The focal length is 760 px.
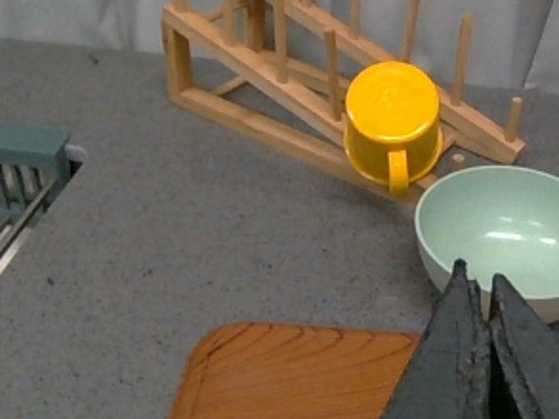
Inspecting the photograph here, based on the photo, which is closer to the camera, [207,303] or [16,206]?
[207,303]

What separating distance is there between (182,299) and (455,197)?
0.666 feet

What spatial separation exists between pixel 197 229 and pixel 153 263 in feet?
0.156

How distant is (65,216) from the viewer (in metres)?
0.616

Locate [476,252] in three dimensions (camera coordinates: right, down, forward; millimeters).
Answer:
(143, 31, 544)

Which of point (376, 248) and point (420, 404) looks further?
point (376, 248)

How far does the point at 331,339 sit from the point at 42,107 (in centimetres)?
41.0

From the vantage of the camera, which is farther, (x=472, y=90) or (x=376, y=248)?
(x=472, y=90)

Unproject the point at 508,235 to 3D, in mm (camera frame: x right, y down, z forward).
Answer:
(169, 19, 550)

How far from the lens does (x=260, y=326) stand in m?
0.497

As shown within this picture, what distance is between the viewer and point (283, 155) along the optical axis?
2.225ft

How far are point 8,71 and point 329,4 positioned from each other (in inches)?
13.14

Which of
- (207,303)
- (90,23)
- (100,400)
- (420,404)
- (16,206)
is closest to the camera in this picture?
(420,404)

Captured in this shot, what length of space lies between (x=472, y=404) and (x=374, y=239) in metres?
0.508

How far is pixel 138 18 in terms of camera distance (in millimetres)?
830

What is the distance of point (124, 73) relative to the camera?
81.1 cm

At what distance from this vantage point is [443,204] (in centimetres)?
53.5

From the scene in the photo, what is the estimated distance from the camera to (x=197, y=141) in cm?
69.9

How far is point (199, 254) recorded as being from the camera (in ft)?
1.877

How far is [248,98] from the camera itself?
757mm

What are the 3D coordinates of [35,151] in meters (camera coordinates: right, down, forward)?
(-0.205, -0.051, 0.684)

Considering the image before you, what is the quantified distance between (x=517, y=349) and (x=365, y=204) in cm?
53.7

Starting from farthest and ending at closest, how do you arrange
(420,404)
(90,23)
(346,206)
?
(90,23) > (346,206) > (420,404)
